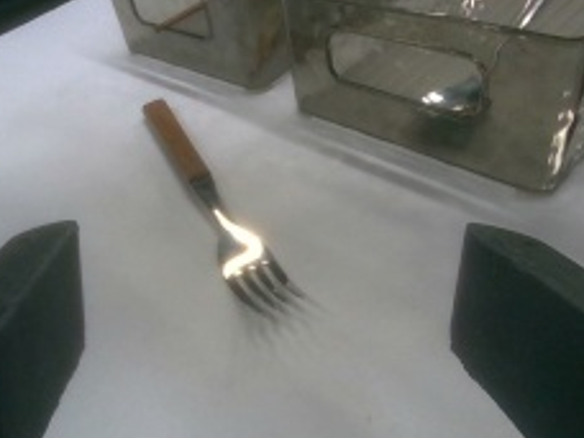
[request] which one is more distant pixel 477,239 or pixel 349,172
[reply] pixel 349,172
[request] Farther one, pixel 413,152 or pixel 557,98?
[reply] pixel 413,152
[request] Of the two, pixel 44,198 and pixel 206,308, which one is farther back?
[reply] pixel 44,198
